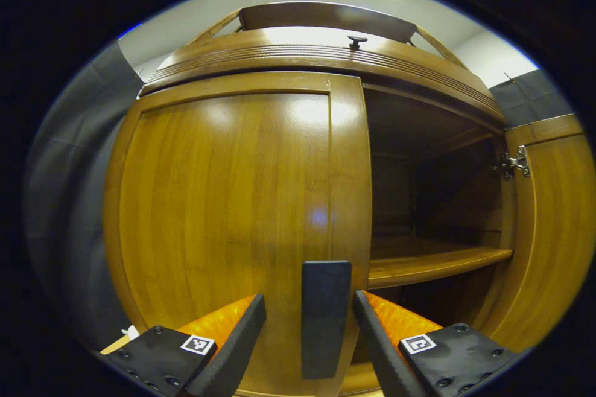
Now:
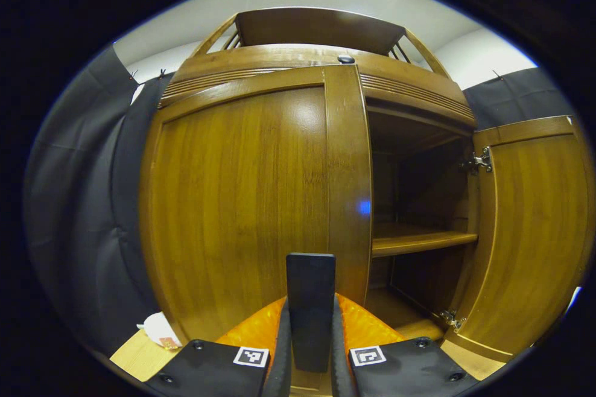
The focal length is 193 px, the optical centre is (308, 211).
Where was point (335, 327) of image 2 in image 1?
on the gripper
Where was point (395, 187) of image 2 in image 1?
[413, 195]
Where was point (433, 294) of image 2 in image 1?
[453, 318]
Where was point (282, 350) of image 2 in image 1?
on the gripper
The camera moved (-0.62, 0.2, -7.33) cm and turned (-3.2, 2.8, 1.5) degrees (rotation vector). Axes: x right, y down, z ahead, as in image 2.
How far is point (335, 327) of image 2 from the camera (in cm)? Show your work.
In image 1: it moves with the camera, so can't triangulate
Depth ~ 9.0 cm
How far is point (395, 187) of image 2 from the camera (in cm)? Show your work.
In image 1: (413, 195)
Lens distortion: too large to triangulate
Depth ~ 58.3 cm
